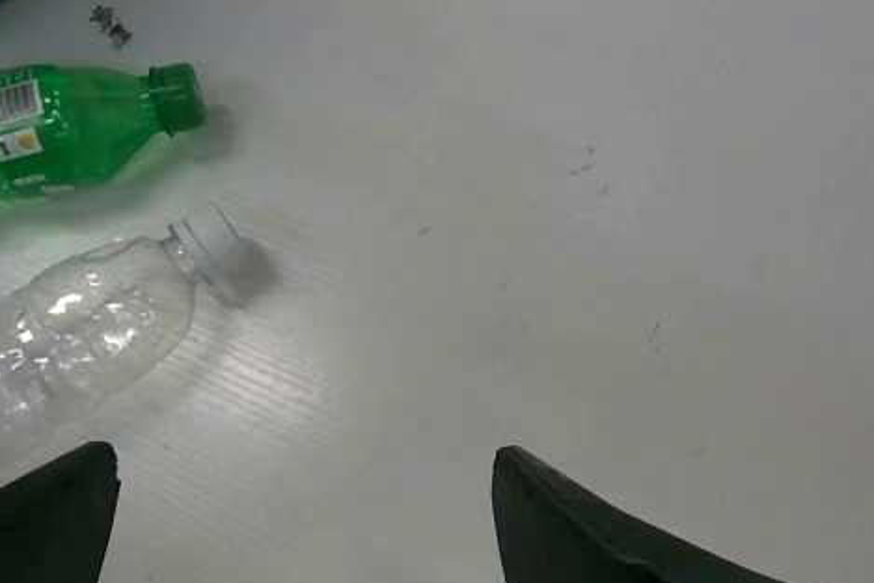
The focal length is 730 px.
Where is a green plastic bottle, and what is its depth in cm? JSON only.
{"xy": [34, 131], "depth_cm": 32.6}
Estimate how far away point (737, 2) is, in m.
0.351
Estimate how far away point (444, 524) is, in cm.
32.8
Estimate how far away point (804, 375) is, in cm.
32.0
